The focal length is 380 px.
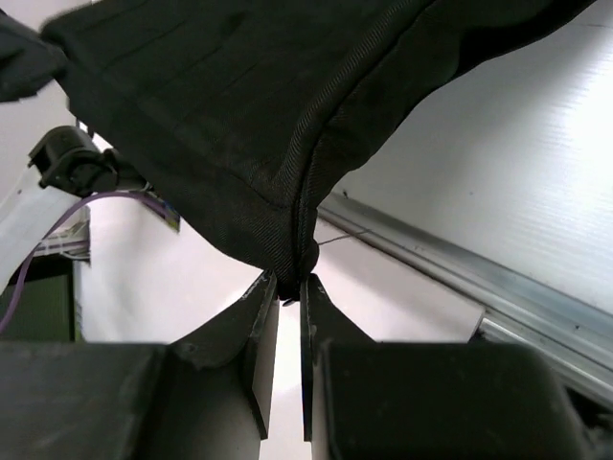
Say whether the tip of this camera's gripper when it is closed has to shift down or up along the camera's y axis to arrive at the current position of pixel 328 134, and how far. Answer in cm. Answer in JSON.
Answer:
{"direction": "up", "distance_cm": 5.4}

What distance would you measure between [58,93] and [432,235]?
76.1 centimetres

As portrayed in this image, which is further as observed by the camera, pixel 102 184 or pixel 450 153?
pixel 102 184

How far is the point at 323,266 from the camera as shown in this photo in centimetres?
37.8

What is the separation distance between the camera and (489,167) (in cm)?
26.0

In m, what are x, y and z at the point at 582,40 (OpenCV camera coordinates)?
(0.160, -0.113, 0.215)

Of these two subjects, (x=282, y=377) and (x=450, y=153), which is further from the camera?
(x=282, y=377)

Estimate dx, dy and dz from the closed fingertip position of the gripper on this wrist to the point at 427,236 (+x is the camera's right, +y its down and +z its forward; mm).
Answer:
(103, -16, 152)

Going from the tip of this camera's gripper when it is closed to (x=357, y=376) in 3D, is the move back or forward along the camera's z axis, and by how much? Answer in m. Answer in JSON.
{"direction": "back", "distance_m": 0.117}

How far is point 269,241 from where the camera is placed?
5.61 inches

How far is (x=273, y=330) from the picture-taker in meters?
0.111

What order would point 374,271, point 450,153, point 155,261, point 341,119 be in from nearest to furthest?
point 341,119 → point 450,153 → point 374,271 → point 155,261

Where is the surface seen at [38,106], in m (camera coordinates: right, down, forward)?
(-0.505, -0.243, 0.698)

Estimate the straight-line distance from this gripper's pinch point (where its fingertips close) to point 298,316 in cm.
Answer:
26.8

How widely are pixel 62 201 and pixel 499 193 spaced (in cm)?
50.8

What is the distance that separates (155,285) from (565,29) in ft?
2.090

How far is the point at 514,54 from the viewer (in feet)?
0.782

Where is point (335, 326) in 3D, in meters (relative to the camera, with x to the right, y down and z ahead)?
(0.007, 0.021, 0.087)

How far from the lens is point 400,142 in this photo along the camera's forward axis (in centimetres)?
30.1

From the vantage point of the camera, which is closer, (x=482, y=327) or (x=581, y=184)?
(x=581, y=184)

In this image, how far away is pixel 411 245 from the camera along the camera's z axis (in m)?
0.312

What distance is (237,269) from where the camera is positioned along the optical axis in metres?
0.477

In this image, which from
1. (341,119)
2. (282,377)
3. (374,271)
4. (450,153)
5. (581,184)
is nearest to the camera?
(341,119)

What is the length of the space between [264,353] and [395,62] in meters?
0.124

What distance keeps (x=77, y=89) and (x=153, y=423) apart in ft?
1.116

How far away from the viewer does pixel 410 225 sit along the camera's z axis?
0.310m

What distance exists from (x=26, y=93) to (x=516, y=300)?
16.98 inches
